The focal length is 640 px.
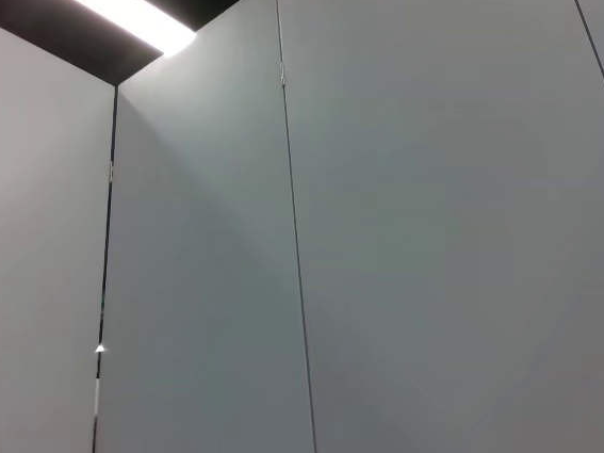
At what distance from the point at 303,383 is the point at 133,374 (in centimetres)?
31.1

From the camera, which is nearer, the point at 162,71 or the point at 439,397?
the point at 439,397

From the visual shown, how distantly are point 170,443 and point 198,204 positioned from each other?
0.342m

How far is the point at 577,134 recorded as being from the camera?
62.9cm

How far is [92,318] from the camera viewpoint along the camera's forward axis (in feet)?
3.280

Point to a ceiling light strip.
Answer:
[107,11]

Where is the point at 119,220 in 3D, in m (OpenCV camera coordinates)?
(-0.304, -0.011, 1.089)

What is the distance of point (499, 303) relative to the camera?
62.2 cm

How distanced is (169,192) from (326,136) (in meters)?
0.309

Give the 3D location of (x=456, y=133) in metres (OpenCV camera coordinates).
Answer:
(0.174, -0.104, 0.722)

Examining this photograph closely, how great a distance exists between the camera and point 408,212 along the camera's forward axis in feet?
2.384

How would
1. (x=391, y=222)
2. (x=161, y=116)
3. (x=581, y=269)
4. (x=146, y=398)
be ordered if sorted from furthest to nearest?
(x=161, y=116)
(x=146, y=398)
(x=391, y=222)
(x=581, y=269)

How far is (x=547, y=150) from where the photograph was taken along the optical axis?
644mm

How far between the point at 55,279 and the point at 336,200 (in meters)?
0.457

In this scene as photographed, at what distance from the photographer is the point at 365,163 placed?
0.794 meters

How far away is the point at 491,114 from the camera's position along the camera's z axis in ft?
2.296

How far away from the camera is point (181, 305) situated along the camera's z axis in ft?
3.027

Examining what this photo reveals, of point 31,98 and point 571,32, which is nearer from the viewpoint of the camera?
point 571,32
